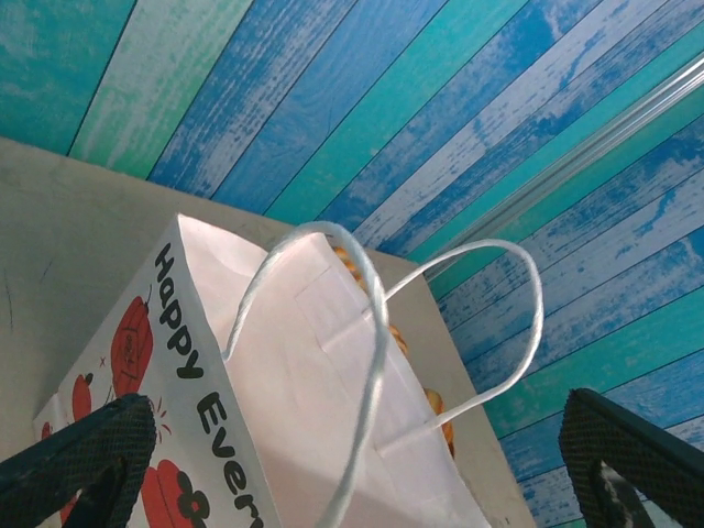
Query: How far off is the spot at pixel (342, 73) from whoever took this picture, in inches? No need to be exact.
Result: ~22 inches
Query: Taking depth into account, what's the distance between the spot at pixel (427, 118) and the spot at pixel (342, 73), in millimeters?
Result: ~168 millimeters
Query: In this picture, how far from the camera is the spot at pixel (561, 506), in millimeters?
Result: ~742 millimeters
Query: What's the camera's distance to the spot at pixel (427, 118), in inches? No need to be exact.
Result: ~26 inches
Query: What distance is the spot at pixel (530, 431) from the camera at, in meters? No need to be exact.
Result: ~0.80 meters
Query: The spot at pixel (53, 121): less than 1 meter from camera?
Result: Yes
